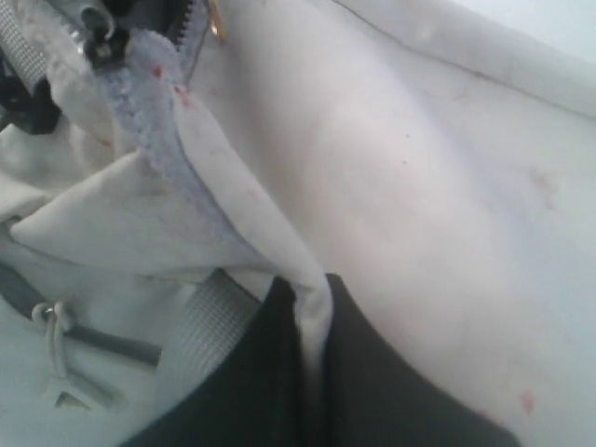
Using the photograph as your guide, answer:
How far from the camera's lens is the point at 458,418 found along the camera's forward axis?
0.062 meters

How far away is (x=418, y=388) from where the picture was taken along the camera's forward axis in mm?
70

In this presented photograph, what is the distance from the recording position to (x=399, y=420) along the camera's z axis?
0.200 ft

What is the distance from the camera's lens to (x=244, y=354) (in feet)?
0.272

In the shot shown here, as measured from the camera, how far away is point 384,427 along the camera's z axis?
2.32 inches

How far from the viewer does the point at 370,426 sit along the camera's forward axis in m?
0.059

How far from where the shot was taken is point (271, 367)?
79 mm

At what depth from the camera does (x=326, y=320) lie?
0.309 ft

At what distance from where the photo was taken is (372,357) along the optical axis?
80 mm
